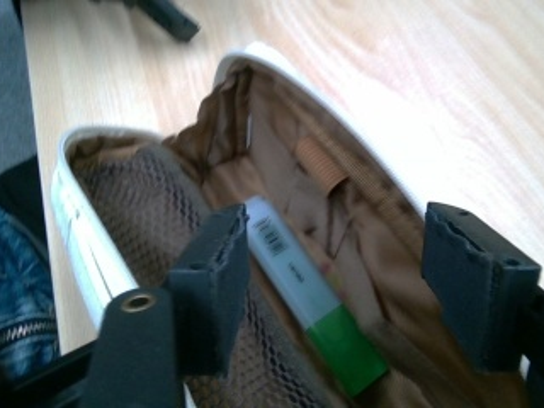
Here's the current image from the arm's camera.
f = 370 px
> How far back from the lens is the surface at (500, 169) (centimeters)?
Looks like 23.3 cm.
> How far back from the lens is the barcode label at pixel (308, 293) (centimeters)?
Looks like 19.8 cm.
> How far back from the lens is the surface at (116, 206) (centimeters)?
Looks like 16.3 cm.
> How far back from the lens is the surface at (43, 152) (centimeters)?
Looks like 26.4 cm.
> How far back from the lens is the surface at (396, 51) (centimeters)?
Looks like 28.0 cm.
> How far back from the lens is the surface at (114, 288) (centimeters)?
Looks like 12.9 cm.
